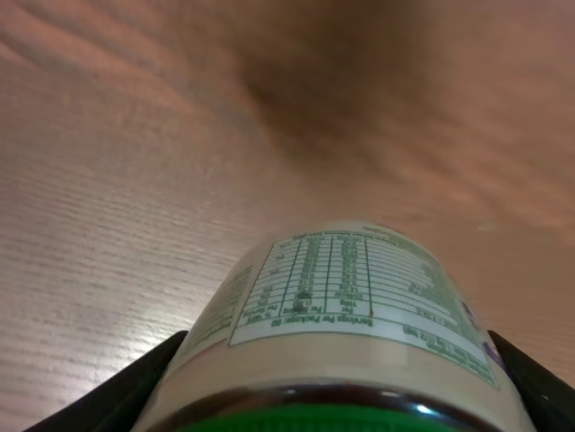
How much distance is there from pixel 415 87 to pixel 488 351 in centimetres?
18.4

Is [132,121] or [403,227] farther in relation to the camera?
[403,227]

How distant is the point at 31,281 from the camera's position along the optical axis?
202 millimetres

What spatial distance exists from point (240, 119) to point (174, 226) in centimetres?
6.5

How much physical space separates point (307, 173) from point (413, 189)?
65 mm

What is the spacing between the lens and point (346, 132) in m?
0.215

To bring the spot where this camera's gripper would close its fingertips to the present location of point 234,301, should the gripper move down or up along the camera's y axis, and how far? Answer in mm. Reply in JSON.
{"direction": "up", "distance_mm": 18}

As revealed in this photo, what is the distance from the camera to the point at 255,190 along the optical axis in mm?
212

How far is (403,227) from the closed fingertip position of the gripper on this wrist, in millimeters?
149

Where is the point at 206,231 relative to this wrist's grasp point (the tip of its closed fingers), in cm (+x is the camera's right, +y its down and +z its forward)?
(-5.1, -2.6, 11.7)

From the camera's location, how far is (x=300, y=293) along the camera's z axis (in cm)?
6.6

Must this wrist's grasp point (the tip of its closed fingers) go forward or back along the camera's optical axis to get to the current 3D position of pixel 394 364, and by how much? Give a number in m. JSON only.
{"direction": "back", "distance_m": 0.043}

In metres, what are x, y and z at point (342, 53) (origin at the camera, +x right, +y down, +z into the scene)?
(0.030, -0.088, 0.208)

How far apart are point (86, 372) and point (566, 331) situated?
308 millimetres

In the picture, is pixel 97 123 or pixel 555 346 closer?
pixel 97 123

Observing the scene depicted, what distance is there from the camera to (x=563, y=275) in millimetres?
252

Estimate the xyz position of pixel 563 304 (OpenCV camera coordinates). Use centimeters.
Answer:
(19.5, 6.3, 25.5)

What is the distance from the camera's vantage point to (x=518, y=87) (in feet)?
0.744

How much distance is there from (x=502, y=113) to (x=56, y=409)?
0.301m

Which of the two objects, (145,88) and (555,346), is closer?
(145,88)

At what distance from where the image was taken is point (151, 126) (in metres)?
0.200

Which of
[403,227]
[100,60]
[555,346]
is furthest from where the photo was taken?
[555,346]

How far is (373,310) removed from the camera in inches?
2.38

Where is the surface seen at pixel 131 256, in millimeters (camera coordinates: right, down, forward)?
(-79, 21, 208)

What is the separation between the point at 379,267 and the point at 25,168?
0.622 feet

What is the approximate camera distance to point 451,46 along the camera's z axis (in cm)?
21.7

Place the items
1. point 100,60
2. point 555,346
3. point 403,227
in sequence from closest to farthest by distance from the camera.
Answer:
point 100,60, point 403,227, point 555,346
